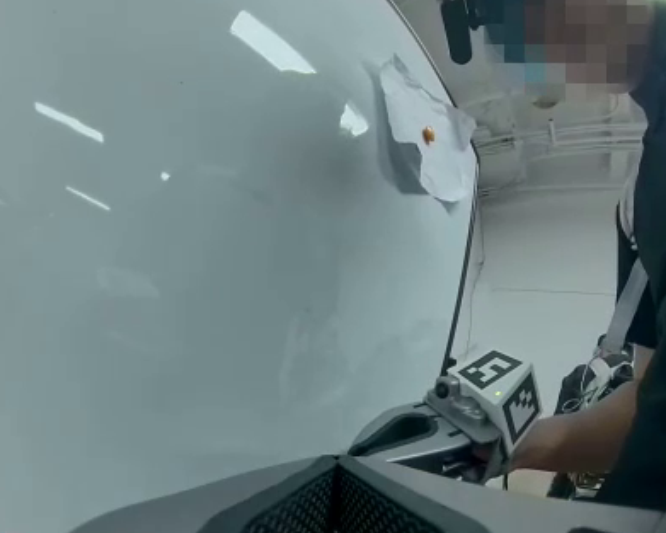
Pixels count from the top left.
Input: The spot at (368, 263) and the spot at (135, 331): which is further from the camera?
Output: spot at (368, 263)
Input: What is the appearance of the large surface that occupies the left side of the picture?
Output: It is a smooth, glossy, pale grey surface that reflects bright lights.
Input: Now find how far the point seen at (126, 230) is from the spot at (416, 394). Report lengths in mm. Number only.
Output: 435
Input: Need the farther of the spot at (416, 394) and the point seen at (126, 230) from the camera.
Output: spot at (416, 394)
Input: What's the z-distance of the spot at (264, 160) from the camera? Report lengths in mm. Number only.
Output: 220
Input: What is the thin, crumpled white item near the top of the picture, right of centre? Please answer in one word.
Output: Paper
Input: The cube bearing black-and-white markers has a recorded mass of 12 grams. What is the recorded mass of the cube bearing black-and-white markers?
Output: 12 grams
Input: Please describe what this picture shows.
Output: A crumpled white sheet with a small orange-brown item on it rests on a glossy pale surface, while a person at the right reaches toward a gripper device bearing black-and-white square markers.
